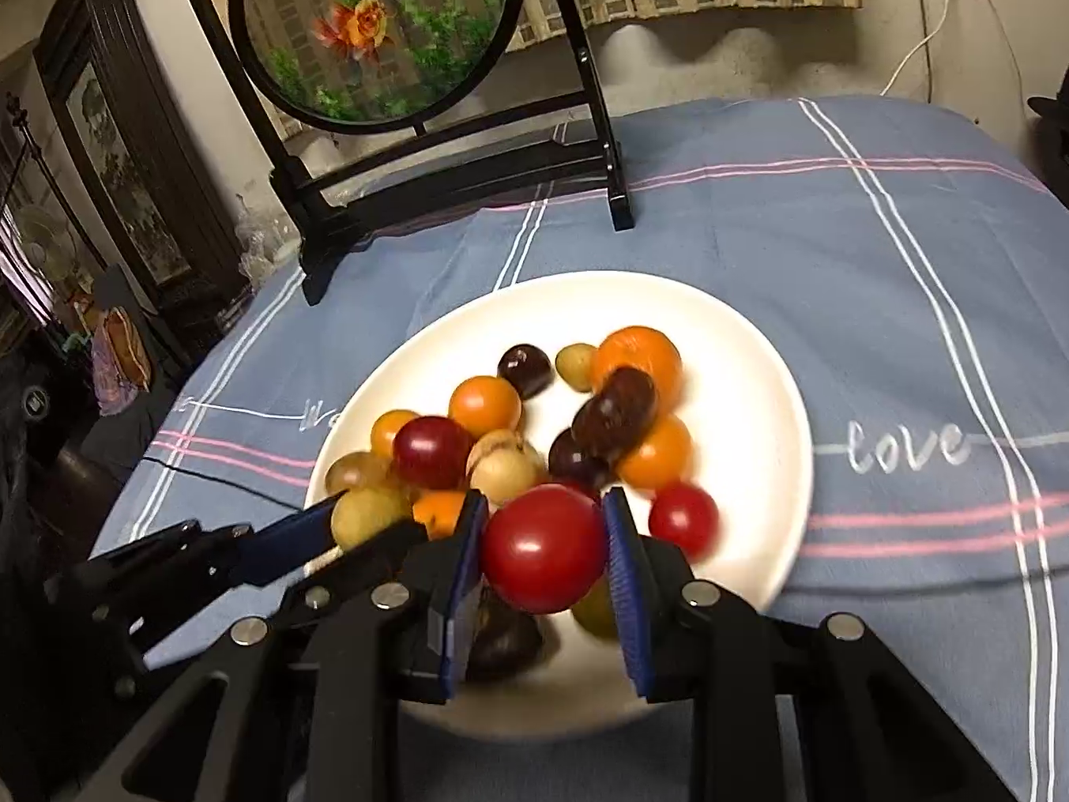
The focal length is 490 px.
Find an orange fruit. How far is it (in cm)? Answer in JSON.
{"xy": [643, 348], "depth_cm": 22.6}
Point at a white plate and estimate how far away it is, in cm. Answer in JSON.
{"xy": [740, 408], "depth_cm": 22.0}
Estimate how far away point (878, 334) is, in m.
0.226
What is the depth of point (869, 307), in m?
0.240
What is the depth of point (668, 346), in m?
0.228
